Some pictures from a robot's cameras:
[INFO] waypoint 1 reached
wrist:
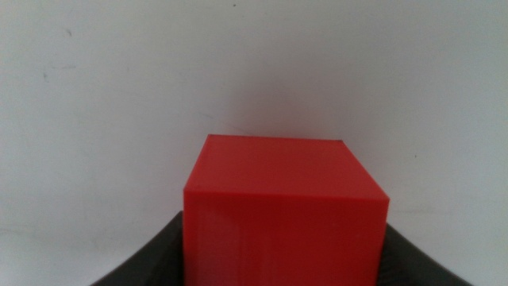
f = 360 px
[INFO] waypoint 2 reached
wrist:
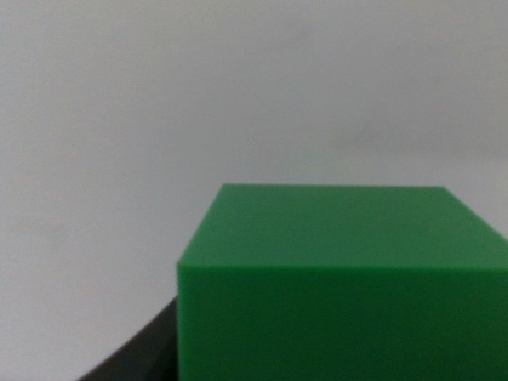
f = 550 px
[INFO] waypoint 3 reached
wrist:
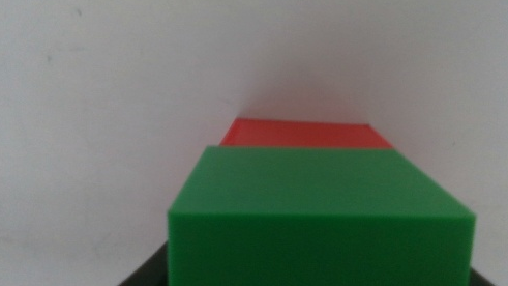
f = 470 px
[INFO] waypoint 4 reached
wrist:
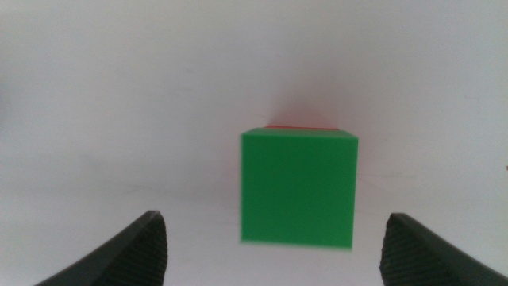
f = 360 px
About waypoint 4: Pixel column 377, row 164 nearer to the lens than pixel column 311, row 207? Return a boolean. false
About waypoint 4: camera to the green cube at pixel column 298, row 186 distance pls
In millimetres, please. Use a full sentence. The image puts the green cube at pixel column 298, row 186 at a depth of 142mm.
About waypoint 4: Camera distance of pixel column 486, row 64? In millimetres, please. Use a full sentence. Relative to the camera, pixel column 486, row 64 sits at a depth of 221mm.
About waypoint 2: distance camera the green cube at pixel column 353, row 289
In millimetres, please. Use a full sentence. Seen from the camera, the green cube at pixel column 353, row 289 lies at a depth of 75mm.
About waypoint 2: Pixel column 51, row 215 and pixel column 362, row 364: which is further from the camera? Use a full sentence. Measured from the camera, the farther of pixel column 51, row 215 and pixel column 362, row 364 is pixel column 51, row 215.
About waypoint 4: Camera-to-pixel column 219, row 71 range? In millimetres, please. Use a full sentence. Pixel column 219, row 71 sits 238mm from the camera.
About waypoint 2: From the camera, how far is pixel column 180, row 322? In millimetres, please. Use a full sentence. The scene depth at pixel column 180, row 322 is 80mm.
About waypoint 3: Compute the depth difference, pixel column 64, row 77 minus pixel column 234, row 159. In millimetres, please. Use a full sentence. Along the optical axis, pixel column 64, row 77 is offset behind pixel column 234, row 159 by 52mm.
